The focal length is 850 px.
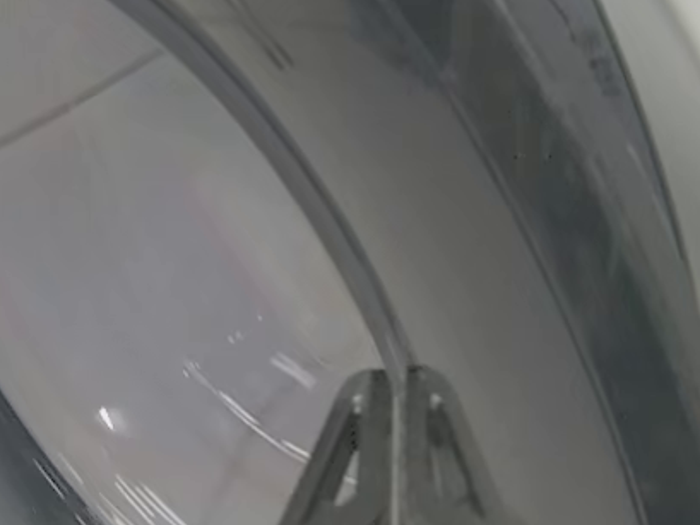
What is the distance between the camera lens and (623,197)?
0.120 m

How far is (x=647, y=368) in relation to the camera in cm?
12.7

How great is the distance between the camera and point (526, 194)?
0.122m

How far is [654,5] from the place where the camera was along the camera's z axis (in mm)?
148
